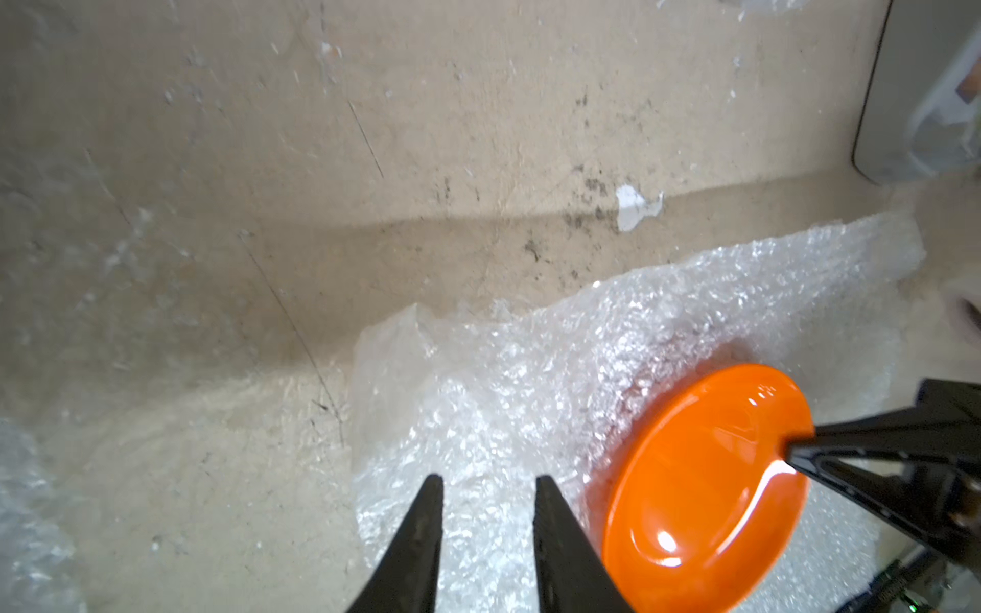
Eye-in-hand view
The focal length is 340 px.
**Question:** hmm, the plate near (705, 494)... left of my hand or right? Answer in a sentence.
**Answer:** Horizontally, the plate near (705, 494) is offset from the gripper to the right.

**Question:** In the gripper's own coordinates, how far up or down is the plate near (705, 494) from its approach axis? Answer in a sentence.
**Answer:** The gripper's vertical error to the plate near (705, 494), expressed in its own frame, is 10.9 centimeters down.

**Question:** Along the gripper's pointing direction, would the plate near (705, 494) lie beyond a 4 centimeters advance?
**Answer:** Yes

